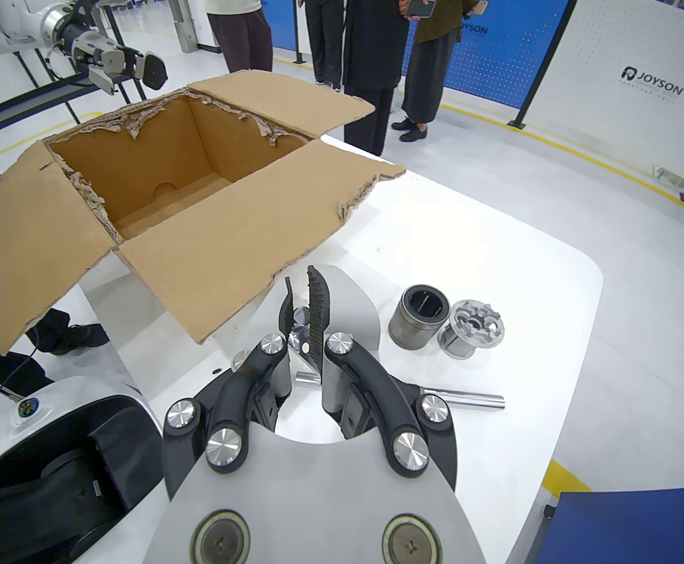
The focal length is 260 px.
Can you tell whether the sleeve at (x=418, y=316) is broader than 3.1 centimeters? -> yes
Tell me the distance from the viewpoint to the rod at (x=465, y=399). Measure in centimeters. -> roughly 26.3 centimeters
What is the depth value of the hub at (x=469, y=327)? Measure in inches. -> roughly 10.3 inches
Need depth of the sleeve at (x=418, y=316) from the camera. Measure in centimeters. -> roughly 25.6 centimeters
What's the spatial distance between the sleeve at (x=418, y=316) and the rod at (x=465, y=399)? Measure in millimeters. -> roughly 106 millimeters
